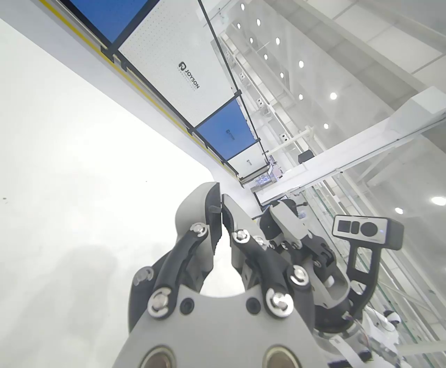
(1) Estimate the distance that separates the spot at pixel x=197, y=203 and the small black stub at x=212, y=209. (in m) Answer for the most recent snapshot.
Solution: About 0.011 meters.
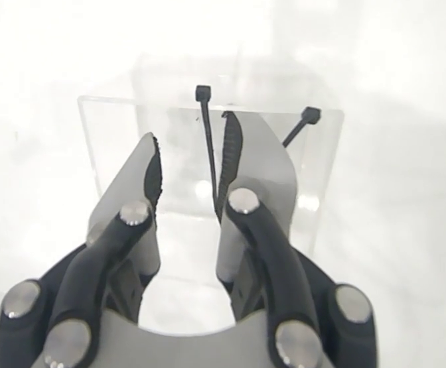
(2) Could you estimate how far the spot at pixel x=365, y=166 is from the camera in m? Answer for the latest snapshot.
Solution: About 0.148 meters.
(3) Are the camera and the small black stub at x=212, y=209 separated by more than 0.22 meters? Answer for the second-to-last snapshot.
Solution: Nope.
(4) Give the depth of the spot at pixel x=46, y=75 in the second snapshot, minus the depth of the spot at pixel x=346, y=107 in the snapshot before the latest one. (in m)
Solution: -2.939 meters.
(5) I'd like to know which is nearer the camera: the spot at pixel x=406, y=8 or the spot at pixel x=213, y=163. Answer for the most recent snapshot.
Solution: The spot at pixel x=406, y=8.
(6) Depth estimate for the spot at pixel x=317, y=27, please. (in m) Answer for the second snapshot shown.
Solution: About 0.112 meters.
